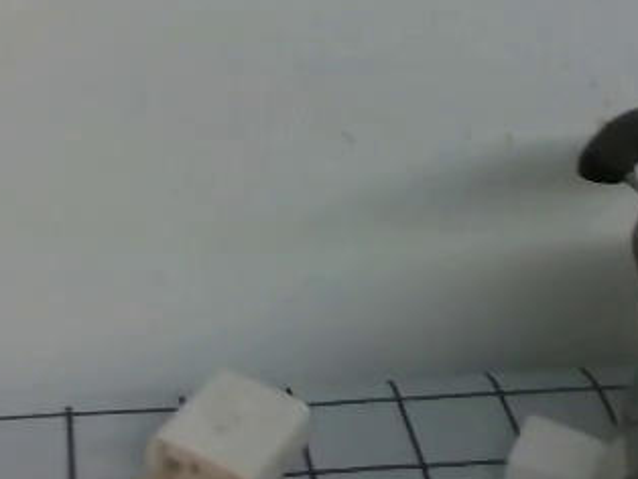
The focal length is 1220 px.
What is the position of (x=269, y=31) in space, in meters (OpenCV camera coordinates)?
(-0.020, -0.083, 0.486)

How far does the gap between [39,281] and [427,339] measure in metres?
0.19

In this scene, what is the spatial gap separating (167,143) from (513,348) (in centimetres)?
21.7

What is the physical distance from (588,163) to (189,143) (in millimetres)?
162

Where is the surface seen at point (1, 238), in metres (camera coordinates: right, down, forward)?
(-0.134, 0.000, 0.514)

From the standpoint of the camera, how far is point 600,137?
486mm

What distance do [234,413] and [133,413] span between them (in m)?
0.06

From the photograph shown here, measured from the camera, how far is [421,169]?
1.785ft

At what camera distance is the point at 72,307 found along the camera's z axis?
0.54m

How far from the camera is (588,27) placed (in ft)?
1.70

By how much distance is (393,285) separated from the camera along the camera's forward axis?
578 millimetres

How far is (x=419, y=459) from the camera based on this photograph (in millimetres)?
565

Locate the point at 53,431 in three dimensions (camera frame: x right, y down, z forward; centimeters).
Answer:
(-11.7, 8.5, 54.2)

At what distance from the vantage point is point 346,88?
0.51 metres

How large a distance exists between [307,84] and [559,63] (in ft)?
0.36

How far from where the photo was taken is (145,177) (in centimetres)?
51.4

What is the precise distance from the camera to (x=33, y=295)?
534mm

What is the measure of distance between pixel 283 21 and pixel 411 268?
14.7cm
